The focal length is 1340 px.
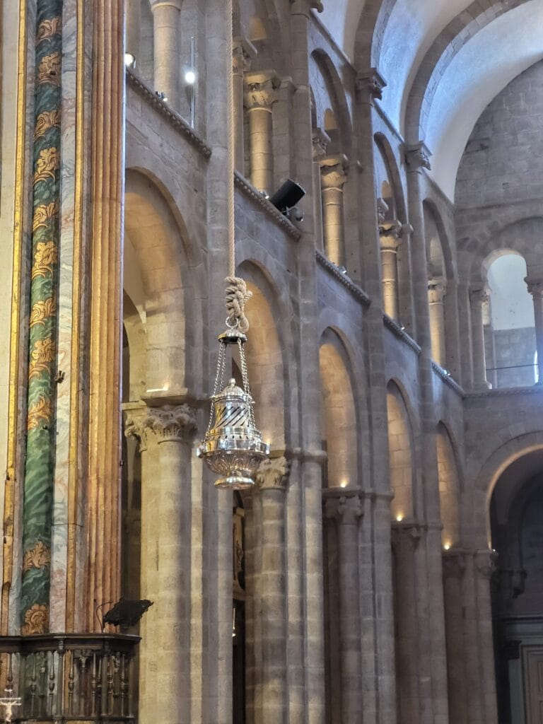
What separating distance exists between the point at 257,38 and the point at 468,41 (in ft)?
27.7

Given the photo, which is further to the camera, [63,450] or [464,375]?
[464,375]

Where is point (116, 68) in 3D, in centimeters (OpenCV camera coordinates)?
(-129, -244, 1116)

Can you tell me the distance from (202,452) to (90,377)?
3.43 feet

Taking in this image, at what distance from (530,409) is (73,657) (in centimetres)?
1913

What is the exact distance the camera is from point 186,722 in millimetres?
13914

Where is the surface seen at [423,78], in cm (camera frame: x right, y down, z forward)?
(292, -543, 2572)

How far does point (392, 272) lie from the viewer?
971 inches

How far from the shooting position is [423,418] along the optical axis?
964 inches

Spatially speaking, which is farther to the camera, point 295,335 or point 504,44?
point 504,44

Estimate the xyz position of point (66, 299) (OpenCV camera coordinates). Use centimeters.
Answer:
(-157, -48, 1027)

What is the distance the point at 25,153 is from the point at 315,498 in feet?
27.7

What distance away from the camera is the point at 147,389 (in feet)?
49.3

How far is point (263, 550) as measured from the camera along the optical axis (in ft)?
56.1

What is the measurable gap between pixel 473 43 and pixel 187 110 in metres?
12.5

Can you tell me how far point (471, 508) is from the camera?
88.9 ft

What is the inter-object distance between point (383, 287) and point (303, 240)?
5764mm

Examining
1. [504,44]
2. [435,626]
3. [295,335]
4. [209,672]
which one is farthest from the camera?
[504,44]

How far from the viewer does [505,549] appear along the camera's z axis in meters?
30.4

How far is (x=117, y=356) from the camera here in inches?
409

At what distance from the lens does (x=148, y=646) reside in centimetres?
1399

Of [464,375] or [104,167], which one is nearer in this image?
[104,167]

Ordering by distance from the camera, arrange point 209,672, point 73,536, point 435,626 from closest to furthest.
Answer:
point 73,536
point 209,672
point 435,626
